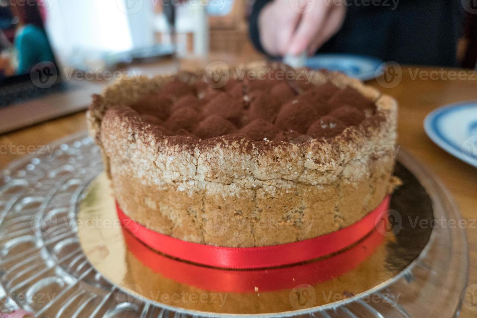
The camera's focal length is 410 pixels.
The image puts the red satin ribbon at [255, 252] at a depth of 32.5 cm.
